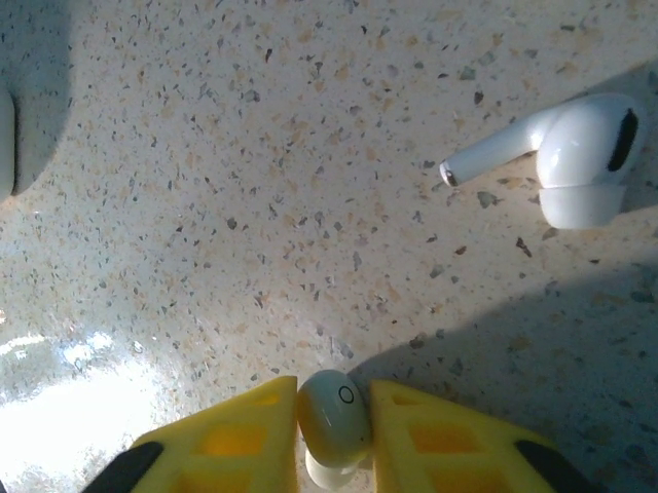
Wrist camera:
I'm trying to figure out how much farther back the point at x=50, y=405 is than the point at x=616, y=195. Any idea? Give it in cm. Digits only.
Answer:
11.0
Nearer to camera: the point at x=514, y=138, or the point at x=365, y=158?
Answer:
point at x=514, y=138
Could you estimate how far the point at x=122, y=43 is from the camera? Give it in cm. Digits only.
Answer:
14.5
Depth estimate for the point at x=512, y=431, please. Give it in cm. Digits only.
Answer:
6.6
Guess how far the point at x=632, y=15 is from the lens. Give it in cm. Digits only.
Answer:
7.0
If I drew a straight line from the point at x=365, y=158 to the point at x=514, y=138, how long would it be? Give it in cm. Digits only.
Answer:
3.4
